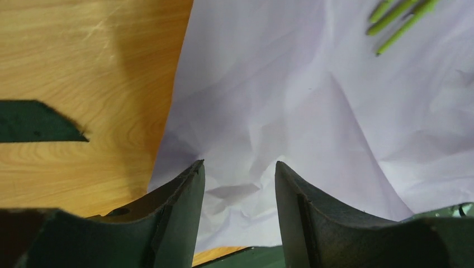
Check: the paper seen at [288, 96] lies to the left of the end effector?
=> No
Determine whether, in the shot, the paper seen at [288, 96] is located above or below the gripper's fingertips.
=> Above
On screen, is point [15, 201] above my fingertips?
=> No
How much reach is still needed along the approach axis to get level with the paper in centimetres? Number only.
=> 5.9
